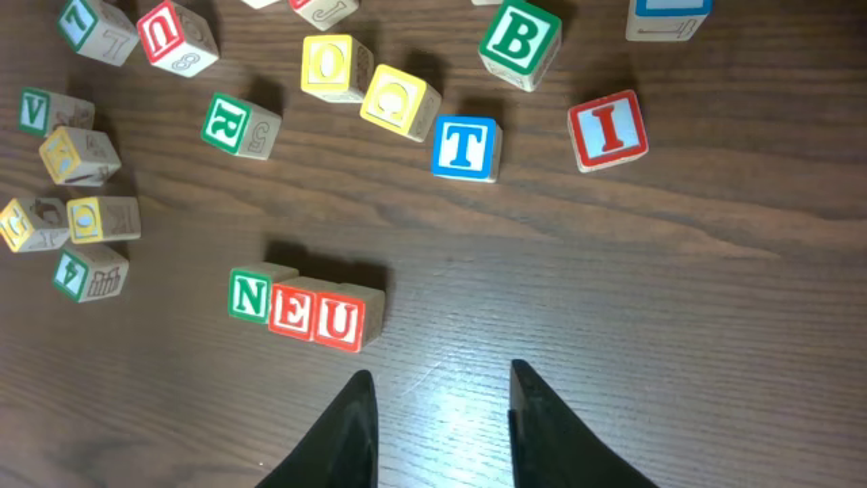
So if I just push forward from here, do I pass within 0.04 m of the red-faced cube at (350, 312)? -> no
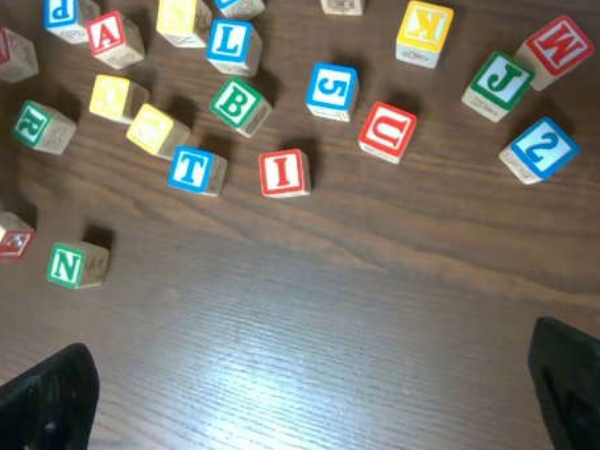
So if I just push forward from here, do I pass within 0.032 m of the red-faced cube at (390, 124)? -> no
